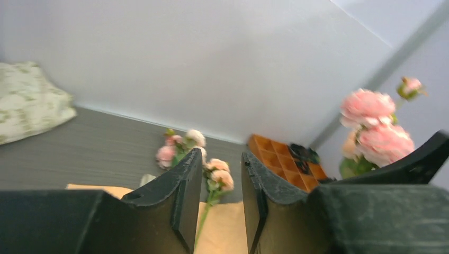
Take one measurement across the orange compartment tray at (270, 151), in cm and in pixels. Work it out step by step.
Physical size: about 32.2 cm
Edge pixels: (249, 139), (318, 182)
Size in the image = sqrt((318 - 249)^2 + (182 - 139)^2) = 81 px
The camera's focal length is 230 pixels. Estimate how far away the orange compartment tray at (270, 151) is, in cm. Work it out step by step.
Depth = focal length * physical size / size in the image = 230 * 32.2 / 81 = 91.4 cm
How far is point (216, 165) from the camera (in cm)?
70.0
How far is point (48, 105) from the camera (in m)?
0.560
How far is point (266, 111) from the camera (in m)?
0.886
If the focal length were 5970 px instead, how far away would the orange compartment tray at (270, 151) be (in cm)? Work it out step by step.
Depth = focal length * physical size / size in the image = 5970 * 32.2 / 81 = 2373.3 cm
